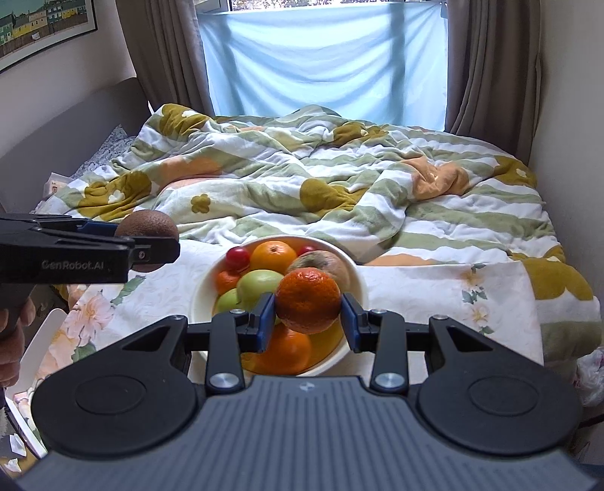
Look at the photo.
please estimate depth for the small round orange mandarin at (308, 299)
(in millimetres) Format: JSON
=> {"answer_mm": 122}
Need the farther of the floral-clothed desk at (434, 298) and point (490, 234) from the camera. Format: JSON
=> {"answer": "point (490, 234)"}
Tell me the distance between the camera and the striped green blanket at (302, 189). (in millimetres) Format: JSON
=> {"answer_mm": 747}
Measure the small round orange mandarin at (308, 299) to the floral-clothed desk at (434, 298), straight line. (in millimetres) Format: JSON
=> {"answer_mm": 247}
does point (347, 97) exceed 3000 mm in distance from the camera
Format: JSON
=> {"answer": false}
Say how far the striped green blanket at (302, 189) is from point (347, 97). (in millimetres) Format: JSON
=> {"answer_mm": 858}
